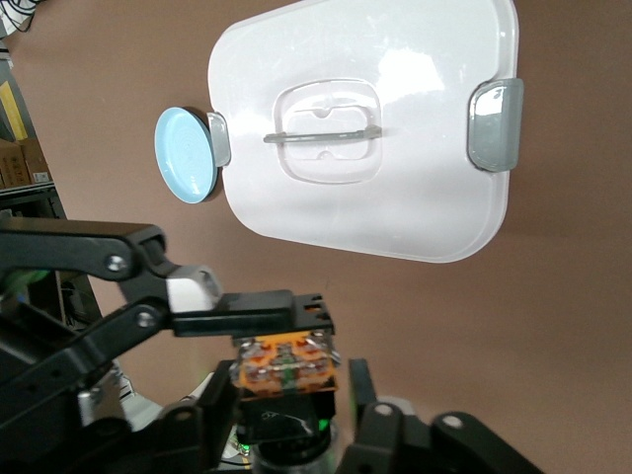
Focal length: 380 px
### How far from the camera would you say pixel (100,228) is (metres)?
0.145 metres

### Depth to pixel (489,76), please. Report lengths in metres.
0.269 metres

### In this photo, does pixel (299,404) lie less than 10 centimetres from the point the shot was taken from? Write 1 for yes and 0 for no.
0

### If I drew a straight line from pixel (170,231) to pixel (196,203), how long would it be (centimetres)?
14.2 centimetres

